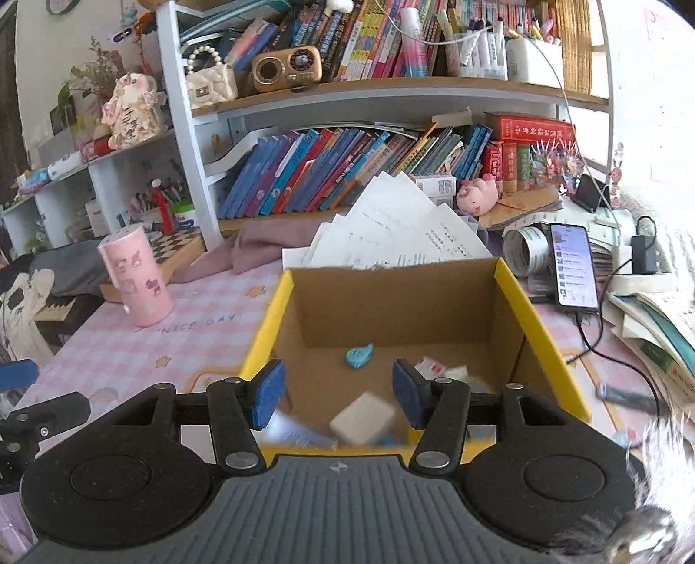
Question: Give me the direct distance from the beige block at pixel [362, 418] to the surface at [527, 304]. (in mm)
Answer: 180 mm

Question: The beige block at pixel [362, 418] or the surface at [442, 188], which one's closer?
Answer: the beige block at pixel [362, 418]

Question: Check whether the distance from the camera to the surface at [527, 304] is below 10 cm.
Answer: no

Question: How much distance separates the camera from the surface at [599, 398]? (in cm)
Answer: 26.3 cm

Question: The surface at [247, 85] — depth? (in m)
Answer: 0.591 m

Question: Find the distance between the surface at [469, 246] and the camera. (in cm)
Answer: 56.3 cm

